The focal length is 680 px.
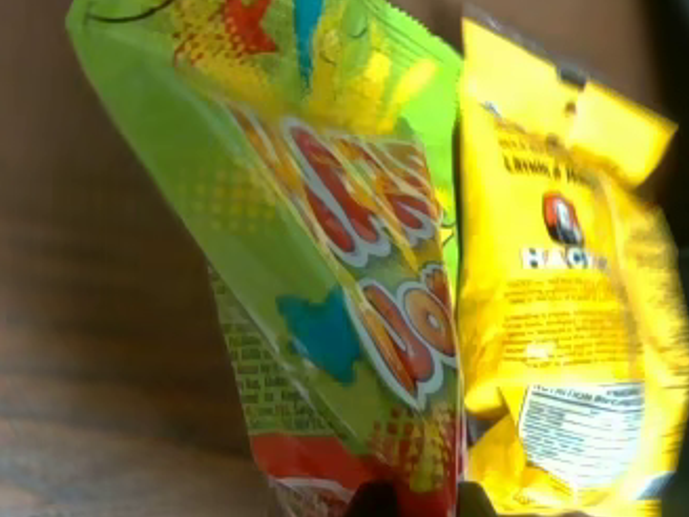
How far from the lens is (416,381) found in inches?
3.83

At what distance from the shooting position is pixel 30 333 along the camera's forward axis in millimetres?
181

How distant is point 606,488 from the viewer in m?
0.21

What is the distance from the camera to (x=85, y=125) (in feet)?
0.62

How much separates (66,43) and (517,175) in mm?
133

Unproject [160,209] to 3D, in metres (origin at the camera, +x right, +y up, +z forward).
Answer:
(-0.050, 0.014, 0.197)

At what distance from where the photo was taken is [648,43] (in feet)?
0.90

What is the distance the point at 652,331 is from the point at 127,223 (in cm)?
16.7

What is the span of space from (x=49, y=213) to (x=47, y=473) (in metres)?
0.07

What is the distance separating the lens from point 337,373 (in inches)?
3.90

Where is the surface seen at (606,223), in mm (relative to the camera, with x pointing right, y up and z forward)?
(87, 12, 221)

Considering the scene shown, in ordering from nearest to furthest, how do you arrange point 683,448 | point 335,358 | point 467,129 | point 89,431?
1. point 335,358
2. point 89,431
3. point 467,129
4. point 683,448

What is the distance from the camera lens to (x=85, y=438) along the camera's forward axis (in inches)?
7.24

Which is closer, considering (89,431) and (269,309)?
(269,309)

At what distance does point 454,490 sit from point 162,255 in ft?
0.43

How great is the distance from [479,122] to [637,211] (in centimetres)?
6.9

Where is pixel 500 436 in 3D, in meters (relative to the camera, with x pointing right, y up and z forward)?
(0.047, -0.053, 0.198)

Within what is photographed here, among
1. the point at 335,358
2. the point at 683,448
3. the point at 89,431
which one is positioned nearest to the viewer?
the point at 335,358

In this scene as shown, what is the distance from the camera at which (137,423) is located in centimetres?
18.9

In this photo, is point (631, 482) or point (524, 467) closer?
point (524, 467)

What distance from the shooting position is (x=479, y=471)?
0.20 m

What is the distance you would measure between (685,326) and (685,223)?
0.04 m

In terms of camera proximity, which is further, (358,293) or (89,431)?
(89,431)
